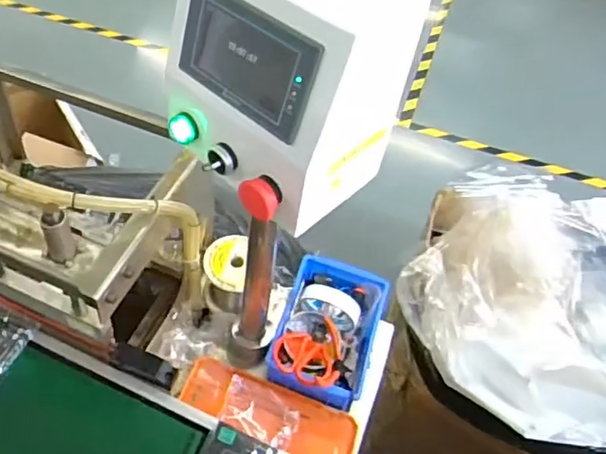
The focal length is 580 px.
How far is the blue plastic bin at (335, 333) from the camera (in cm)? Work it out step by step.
Opposite edges: (353, 266), (304, 395)
Real size ~ 20.5 cm
Size in the image = sqrt((353 - 304)**2 + (395 - 266)**2) = 138 px
Distance from the camera = focal length * real size / size in the image = 580 * 20.5 / 138 = 86.2 cm
